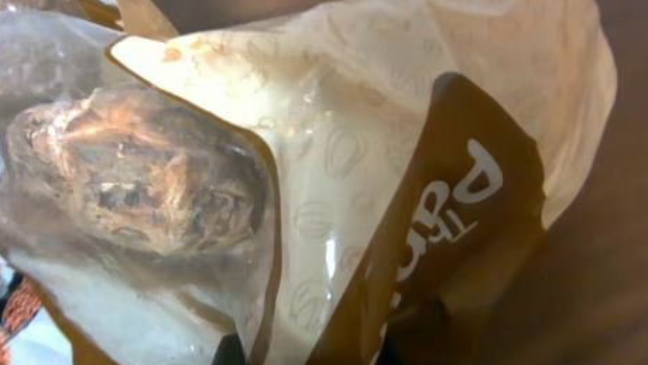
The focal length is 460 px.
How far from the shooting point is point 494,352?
104 mm

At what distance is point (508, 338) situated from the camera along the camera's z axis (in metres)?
0.104

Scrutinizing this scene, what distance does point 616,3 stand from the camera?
13.5cm

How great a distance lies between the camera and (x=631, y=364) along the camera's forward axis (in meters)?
0.098

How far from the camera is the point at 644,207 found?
0.111 m

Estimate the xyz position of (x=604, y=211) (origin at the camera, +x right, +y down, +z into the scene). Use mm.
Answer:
(69, 7, 112)

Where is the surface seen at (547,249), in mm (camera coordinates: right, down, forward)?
(54, 16, 111)

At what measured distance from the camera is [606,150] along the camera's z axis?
118mm

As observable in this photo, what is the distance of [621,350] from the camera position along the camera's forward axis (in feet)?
0.327

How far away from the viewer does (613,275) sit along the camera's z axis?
0.348 ft

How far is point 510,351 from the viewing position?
10.3cm

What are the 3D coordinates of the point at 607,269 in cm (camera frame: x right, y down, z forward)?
(6.7, 2.0, 10.7)
